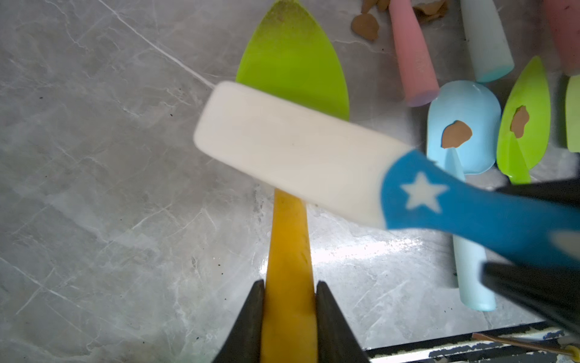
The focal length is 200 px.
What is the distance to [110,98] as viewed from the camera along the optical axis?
206mm

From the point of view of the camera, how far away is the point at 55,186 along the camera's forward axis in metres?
0.21

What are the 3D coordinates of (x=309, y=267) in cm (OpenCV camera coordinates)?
(1.0, 3.7, 9.1)

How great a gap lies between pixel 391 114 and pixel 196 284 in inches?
10.28

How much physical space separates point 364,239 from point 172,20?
0.937ft

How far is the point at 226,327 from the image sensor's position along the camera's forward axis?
21.7 centimetres

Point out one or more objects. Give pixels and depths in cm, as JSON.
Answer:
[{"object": "pink handle", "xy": [410, 53], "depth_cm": 17.7}]

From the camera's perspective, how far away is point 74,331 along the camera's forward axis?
0.22m

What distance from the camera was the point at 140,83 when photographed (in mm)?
206

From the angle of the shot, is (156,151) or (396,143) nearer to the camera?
(396,143)

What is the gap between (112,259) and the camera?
21.3 centimetres

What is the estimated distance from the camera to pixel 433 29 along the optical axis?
0.20 m

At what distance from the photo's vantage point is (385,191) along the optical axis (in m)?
0.07

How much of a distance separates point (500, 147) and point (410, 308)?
17.7cm

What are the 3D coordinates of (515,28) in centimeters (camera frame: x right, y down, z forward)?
(22.9, -14.3, 20.4)

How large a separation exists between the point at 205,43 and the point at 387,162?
216 mm

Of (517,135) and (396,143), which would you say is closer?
(396,143)

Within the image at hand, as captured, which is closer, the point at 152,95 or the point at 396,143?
the point at 396,143
